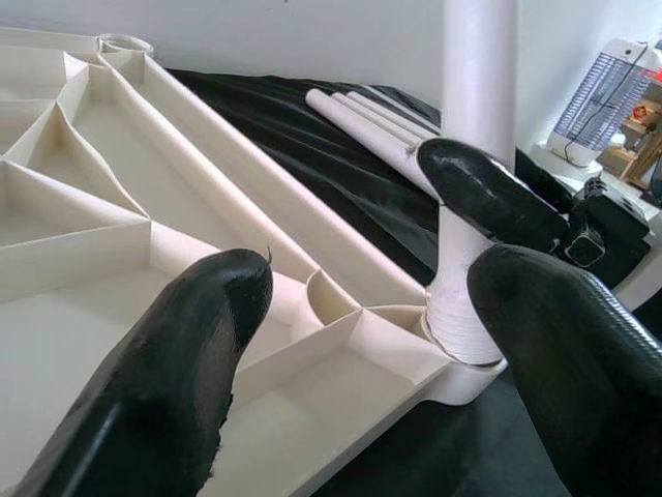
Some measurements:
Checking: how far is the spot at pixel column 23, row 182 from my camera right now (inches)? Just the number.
9.9

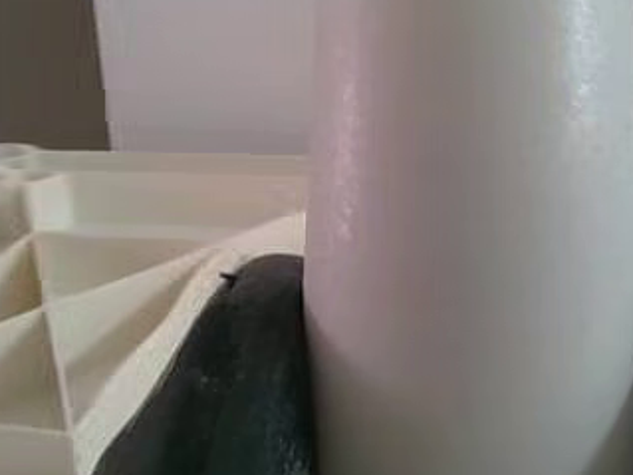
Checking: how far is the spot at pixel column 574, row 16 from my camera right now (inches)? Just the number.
2.5

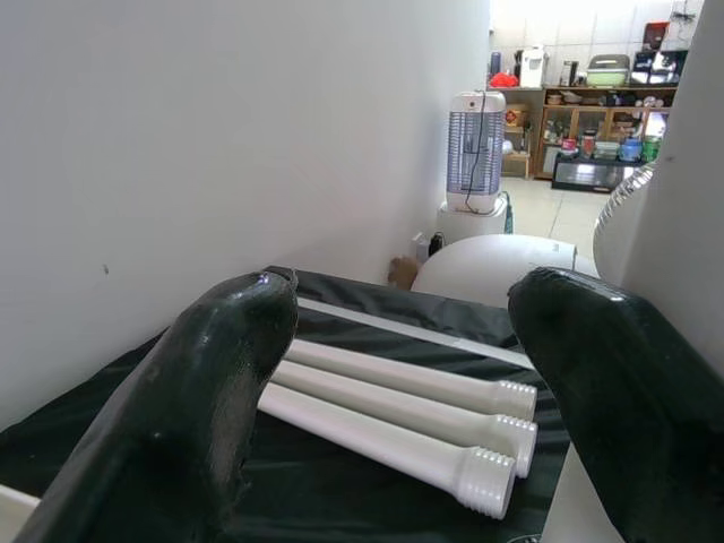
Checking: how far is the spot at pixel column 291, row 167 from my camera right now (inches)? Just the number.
33.5

